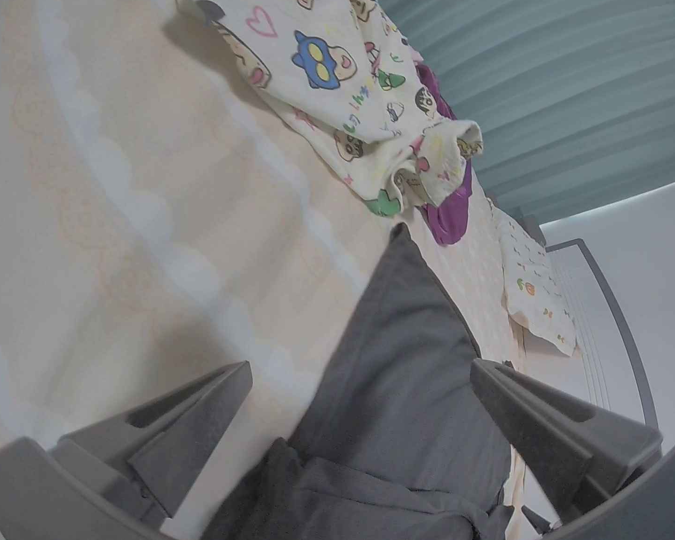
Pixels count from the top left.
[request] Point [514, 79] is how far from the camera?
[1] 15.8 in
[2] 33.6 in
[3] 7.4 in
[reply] [2]
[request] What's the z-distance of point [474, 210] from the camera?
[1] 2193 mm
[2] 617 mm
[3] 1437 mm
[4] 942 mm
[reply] [2]
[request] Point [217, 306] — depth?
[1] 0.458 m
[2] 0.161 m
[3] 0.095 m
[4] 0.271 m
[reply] [3]
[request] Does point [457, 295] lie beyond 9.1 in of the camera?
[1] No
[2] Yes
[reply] [2]
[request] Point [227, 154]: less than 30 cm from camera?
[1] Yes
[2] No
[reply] [1]
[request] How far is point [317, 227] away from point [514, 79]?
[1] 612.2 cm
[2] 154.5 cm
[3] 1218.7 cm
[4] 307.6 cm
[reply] [2]
